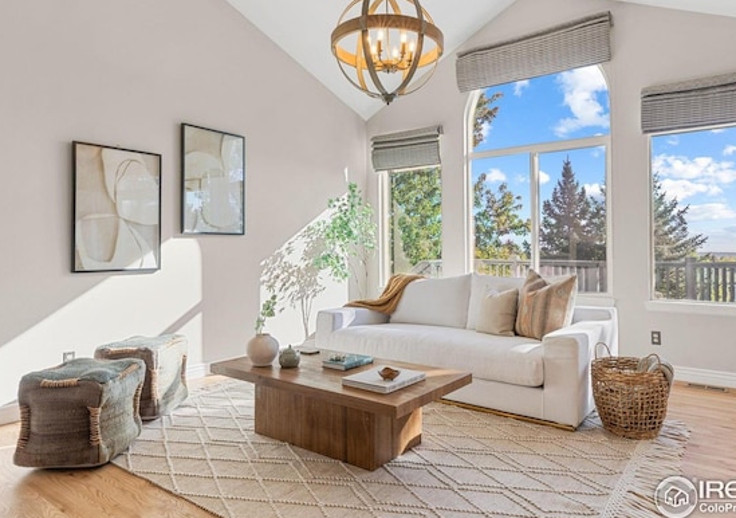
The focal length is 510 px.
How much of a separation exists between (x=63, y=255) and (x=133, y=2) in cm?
191

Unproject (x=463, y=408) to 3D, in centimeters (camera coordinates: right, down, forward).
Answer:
(62, 97, 332)

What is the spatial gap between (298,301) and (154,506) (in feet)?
9.90

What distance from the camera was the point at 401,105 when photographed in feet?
18.1

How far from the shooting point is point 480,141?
5.04 meters

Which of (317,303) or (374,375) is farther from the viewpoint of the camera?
(317,303)

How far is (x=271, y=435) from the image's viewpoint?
2872 millimetres

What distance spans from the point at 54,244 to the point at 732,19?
4967 millimetres

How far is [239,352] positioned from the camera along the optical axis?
4.59m

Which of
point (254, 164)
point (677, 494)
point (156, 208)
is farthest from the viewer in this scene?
point (254, 164)

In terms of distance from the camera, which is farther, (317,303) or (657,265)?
(317,303)

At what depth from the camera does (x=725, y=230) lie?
3766mm

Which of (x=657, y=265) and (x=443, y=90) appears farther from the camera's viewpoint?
(x=443, y=90)

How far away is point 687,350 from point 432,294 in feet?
6.58

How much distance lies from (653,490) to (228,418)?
235 centimetres

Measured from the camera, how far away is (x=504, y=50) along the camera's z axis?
469 centimetres

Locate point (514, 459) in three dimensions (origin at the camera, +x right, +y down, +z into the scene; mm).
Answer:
(725, 994, 2520)

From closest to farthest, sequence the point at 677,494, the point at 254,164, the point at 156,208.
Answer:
the point at 677,494 < the point at 156,208 < the point at 254,164

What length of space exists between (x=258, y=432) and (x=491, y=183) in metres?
3.24

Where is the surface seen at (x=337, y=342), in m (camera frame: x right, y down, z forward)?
(-0.23, 0.63, 3.86)

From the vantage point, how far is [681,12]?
12.6 feet

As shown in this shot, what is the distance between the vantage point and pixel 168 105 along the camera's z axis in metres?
4.06

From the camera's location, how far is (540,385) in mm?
2961
